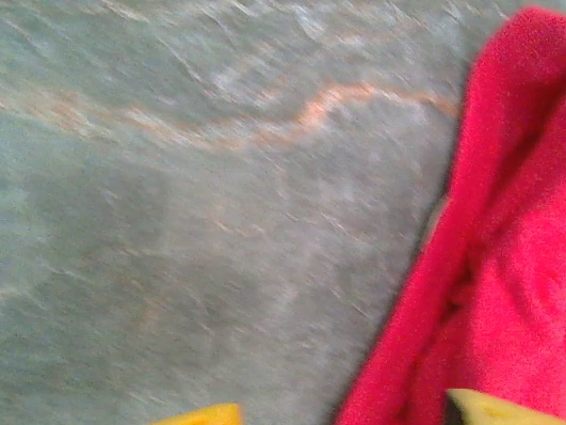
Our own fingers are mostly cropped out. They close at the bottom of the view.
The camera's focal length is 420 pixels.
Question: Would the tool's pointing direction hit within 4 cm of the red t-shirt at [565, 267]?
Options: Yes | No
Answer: No

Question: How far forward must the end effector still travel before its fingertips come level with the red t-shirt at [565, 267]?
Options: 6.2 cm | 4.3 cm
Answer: 6.2 cm

